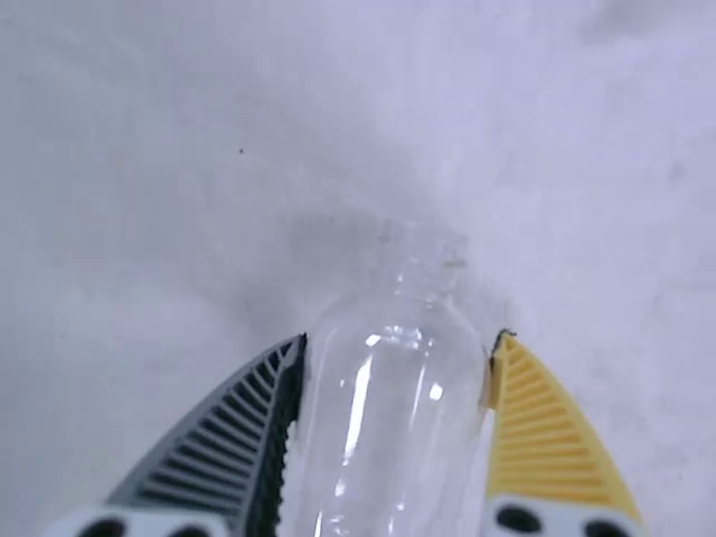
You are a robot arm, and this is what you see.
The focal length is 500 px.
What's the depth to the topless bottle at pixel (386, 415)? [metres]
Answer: The depth is 0.129 meters.
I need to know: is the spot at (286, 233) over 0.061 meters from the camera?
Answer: yep
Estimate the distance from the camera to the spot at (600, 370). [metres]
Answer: Around 0.138 meters.
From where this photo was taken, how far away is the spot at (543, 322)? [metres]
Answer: Approximately 0.135 meters.
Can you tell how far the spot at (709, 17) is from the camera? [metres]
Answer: About 0.128 meters.
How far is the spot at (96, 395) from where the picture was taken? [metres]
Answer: The spot at (96, 395) sits about 0.136 meters away.
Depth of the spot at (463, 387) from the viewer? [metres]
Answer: 0.129 meters or so.
